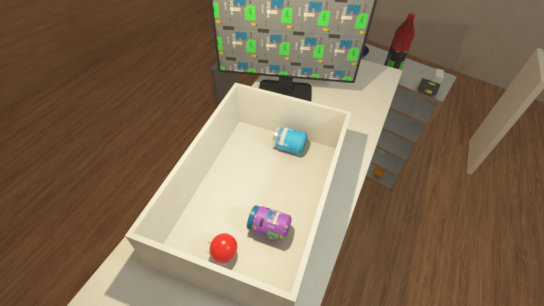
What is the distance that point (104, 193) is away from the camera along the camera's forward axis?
2.03 m

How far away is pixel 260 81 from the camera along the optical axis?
4.499 ft

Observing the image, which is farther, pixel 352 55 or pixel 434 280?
pixel 434 280

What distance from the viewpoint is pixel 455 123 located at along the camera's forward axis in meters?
2.54

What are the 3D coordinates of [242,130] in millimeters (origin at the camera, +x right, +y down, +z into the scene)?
(-108, -81, 1173)

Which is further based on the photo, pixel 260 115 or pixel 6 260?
pixel 6 260

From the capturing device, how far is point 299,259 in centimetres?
86.4

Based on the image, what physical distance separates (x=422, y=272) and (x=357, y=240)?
0.37m

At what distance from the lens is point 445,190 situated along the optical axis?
2112mm

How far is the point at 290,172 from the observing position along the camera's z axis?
105.4cm

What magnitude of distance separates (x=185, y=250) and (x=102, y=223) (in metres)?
1.29

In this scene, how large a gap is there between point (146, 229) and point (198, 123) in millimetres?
1754

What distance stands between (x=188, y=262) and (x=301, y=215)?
0.38 metres

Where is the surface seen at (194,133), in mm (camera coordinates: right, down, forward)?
(-578, -143, 2386)

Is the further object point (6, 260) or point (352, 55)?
point (6, 260)

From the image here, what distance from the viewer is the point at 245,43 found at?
1149 mm

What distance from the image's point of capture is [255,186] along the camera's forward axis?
1.01 meters
